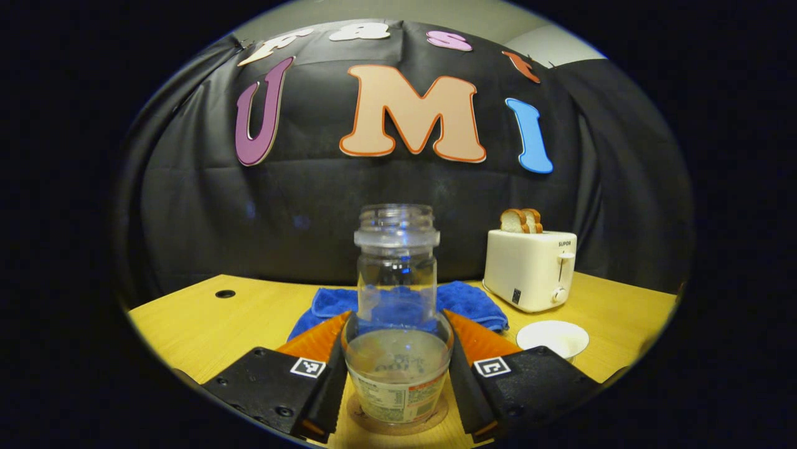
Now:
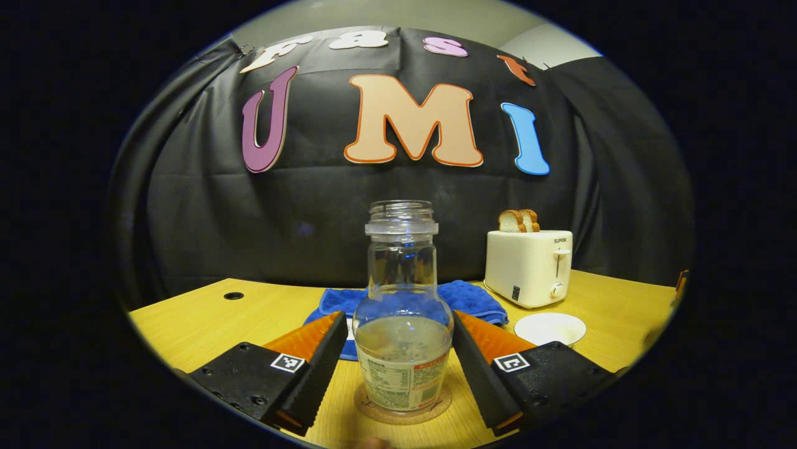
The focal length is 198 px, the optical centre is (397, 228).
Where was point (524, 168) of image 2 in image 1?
[527, 165]
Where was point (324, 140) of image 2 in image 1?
[319, 132]
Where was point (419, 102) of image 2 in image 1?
[421, 94]
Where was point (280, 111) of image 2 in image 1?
[274, 102]
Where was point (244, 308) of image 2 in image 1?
[236, 307]
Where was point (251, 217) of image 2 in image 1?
[243, 212]
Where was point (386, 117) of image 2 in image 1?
[385, 108]
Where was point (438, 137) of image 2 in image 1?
[439, 130]
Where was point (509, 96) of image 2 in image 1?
[514, 91]
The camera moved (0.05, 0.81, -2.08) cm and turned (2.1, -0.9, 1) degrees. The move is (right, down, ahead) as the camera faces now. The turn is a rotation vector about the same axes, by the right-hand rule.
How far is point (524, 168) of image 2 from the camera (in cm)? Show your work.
In image 1: (527, 165)
Lens distortion: too large to triangulate
Estimated depth ~ 46.3 cm
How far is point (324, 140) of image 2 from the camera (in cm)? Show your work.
In image 1: (319, 132)
Lens distortion: too large to triangulate
Estimated depth ~ 41.1 cm
